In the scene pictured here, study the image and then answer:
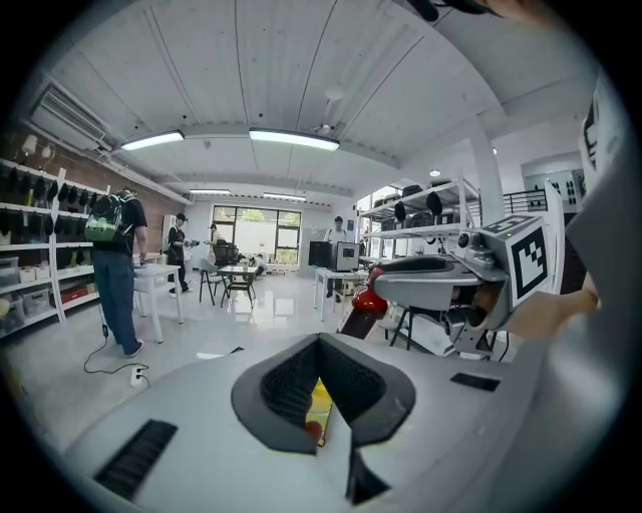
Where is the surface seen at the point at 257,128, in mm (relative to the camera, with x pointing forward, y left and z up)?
(1475, 805, 1572)

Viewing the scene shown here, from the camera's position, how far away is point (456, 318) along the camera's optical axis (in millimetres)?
112

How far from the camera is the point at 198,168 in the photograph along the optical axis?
108.50 inches

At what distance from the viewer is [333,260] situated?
2.460 metres

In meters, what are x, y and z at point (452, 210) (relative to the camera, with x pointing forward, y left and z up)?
(1.365, -1.486, 0.496)

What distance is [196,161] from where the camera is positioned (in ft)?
8.034

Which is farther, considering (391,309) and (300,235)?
(300,235)

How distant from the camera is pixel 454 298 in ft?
0.355

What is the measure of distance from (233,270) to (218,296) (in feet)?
2.984

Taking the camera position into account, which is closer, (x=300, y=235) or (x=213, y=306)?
(x=213, y=306)

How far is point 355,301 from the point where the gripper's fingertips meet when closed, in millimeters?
52

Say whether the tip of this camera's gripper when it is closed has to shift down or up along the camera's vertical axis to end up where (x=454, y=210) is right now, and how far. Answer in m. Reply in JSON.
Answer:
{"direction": "up", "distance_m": 0.545}

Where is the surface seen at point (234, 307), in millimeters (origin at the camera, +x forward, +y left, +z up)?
(2415, 1575, -949)

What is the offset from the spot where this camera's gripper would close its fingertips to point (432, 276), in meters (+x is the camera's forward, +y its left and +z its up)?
(0.009, -0.093, 0.034)

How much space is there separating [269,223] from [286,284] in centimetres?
213.6

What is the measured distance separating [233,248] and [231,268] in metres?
2.511

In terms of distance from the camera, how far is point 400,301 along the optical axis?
0.127 metres

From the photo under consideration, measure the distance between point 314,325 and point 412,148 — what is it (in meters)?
3.329

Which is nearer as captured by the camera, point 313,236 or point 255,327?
point 255,327

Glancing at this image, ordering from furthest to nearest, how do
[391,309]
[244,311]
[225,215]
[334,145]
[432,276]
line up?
[225,215]
[244,311]
[334,145]
[391,309]
[432,276]

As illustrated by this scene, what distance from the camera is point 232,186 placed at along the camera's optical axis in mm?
4006

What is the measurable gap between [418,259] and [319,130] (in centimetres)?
202.3

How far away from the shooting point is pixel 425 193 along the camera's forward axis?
1.558m

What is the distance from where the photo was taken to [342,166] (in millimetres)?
2934

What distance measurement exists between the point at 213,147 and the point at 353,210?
4520 millimetres

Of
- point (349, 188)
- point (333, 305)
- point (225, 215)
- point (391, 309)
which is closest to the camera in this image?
point (391, 309)

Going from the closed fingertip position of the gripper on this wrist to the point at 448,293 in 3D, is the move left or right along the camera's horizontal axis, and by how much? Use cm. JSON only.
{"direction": "right", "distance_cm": 10.2}
